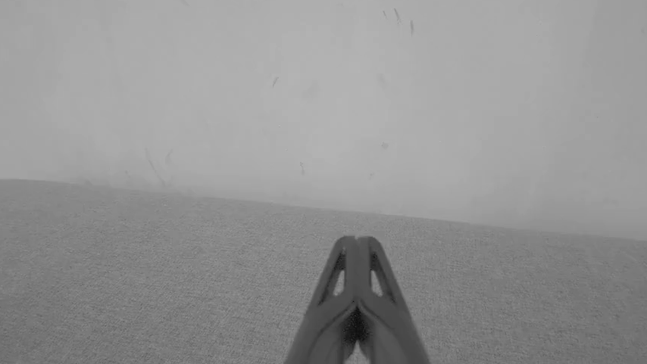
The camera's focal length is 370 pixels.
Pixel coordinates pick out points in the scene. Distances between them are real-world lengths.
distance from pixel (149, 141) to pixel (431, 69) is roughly 47.3 centimetres
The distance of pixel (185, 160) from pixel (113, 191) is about 19.8 centimetres.
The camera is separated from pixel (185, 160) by 65.8 centimetres.
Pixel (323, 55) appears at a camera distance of 51.4 centimetres.
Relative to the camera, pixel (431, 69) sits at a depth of 48.6 centimetres.
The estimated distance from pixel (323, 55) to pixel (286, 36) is 5.6 centimetres.
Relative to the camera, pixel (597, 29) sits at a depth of 41.0 centimetres.
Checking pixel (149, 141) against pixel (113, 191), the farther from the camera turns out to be pixel (149, 141).
